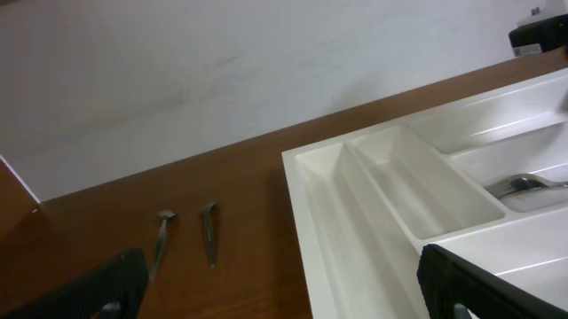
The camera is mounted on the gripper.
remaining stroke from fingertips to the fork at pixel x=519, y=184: 19.7 centimetres
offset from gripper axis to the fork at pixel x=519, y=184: right by 25.6 centimetres; down by 8.9 centimetres
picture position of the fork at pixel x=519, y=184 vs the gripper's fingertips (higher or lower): higher
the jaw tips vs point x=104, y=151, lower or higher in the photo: lower
